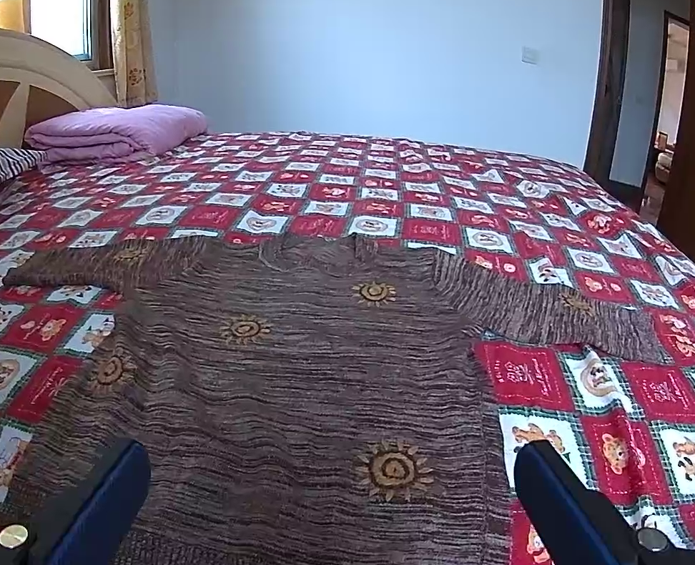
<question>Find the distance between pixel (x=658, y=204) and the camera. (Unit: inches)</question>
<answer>136.8 in</answer>
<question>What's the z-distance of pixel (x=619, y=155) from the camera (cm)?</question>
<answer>359.2 cm</answer>
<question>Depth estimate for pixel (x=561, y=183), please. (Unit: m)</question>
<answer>1.107 m</answer>
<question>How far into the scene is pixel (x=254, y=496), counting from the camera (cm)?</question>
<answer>27.4 cm</answer>
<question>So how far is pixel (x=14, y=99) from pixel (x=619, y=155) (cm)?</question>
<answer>457.7 cm</answer>
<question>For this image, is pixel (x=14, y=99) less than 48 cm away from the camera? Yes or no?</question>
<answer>No</answer>
